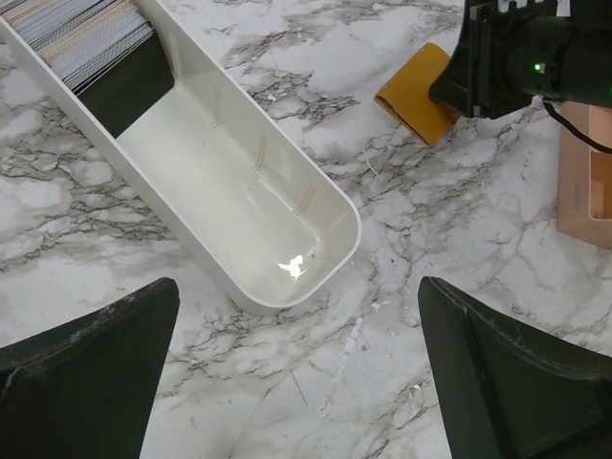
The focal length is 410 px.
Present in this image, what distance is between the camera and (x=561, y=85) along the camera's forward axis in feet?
0.940

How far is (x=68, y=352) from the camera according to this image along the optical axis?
0.083m

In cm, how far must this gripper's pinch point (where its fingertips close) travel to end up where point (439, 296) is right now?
4.9

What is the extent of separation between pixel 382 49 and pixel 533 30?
0.187 meters

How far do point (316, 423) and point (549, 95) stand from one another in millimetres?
309

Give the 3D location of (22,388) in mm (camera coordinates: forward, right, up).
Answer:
(70, -48, -27)

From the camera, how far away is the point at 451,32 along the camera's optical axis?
49.1cm

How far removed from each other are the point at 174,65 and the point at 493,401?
0.366m

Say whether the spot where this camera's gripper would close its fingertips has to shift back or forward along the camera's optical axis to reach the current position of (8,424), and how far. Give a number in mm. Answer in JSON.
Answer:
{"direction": "back", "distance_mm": 82}

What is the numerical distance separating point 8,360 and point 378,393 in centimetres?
31.1

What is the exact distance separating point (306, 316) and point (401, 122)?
225 millimetres

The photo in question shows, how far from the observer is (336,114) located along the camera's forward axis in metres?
0.418

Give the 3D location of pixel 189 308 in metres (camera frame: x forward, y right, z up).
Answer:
(0.331, -0.092, -0.063)

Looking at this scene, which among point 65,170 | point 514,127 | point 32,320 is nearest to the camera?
point 32,320

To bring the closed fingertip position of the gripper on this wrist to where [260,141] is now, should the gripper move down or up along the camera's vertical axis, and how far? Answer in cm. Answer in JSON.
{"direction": "up", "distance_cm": 9.2}

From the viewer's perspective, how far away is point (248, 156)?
0.374 m

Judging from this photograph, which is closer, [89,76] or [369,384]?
[89,76]

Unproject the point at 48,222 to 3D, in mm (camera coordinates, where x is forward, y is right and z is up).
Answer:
(327, -201, 5)

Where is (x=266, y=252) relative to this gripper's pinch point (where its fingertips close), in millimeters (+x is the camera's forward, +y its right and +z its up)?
(208, -32, 0)

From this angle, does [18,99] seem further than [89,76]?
Yes

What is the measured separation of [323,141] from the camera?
0.405 m

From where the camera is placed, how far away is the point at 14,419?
0.068m

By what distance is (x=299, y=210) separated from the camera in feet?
1.213

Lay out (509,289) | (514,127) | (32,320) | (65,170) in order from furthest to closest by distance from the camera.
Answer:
(514,127) > (509,289) > (65,170) > (32,320)

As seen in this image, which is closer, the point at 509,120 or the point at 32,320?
the point at 32,320

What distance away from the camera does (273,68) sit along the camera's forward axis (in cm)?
41.7

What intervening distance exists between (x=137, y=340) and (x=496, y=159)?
1.424ft
